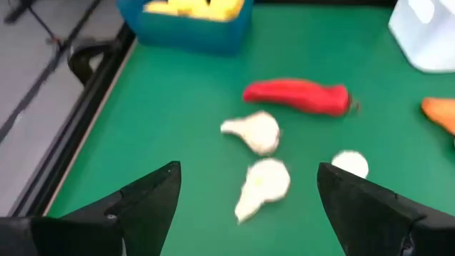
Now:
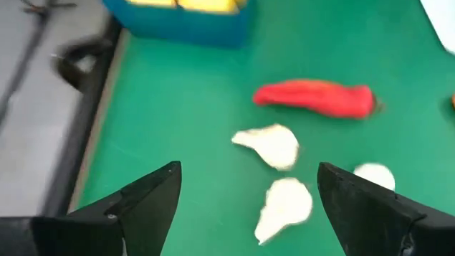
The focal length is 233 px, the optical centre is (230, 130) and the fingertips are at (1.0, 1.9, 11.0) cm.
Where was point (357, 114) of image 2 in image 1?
[335, 110]
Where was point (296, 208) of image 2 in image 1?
[274, 184]
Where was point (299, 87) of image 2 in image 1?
[283, 84]
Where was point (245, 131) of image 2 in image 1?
[233, 119]
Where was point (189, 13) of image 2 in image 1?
[192, 21]
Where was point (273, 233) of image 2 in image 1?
[251, 210]
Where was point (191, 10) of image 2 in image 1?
[193, 18]
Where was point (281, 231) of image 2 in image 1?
[260, 208]
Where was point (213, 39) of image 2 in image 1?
[211, 47]
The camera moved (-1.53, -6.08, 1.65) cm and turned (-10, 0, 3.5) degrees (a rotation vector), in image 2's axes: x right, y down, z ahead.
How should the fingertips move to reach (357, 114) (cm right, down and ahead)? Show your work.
Match in image 1: (335, 110)
Lens distortion: small
Corrected for the turn = (335, 110) rotated by (10, 0, -3.5) degrees = (336, 61)
Parallax in y = 61 - 114 = -53 px
Pixels from centre = 61 - 130 = -69 px
Depth = (focal length · move down - pixels from centre · move ahead) / parallax = (233 · (-6.08) - (-69) · 1.65) / (-53) = (-1416.64 - (-113.85)) / (-53) = -1302.79 / (-53) = 24.6 cm
Right of the camera = (x - centre x) · depth / focal length = (357 - 230) · 24.6 / 233 = 13.4 cm
Down from the camera = (y - centre y) · depth / focal length = (114 - 130) · 24.6 / 233 = -1.7 cm
Offset = (right, down, depth) - fingertips = (13.4, -1.7, 24.6) - (1.0, 1.9, 11.0) = (12.4, -3.6, 13.6) cm
Between the fingers? no
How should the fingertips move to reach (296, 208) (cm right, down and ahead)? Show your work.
Match in image 1: (274, 184)
Lens distortion: small
Corrected for the turn = (274, 184) rotated by (10, 0, -3.5) degrees = (275, 140)
Parallax in y = 140 - 208 = -68 px
Pixels from centre = 140 - 130 = 10 px
Depth = (focal length · move down - pixels from centre · move ahead) / parallax = (233 · (-6.08) - 10 · 1.65) / (-68) = (-1416.64 - 16.5) / (-68) = -1433.14 / (-68) = 21.1 cm
Right of the camera = (x - centre x) · depth / focal length = (296 - 230) · 21.1 / 233 = 6.0 cm
Down from the camera = (y - centre y) · depth / focal length = (208 - 130) · 21.1 / 233 = 7.1 cm
Offset = (right, down, depth) - fingertips = (6.0, 7.1, 21.1) - (1.0, 1.9, 11.0) = (5.0, 5.2, 10.1) cm
Between the fingers? no
